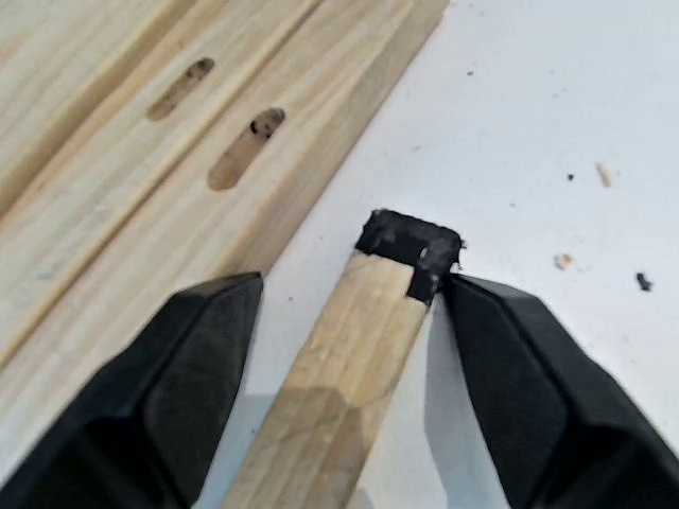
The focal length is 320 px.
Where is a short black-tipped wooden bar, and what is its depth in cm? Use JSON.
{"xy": [341, 371], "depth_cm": 8.1}
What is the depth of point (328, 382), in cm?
8.0
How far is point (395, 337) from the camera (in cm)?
8.3
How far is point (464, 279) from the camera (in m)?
0.088
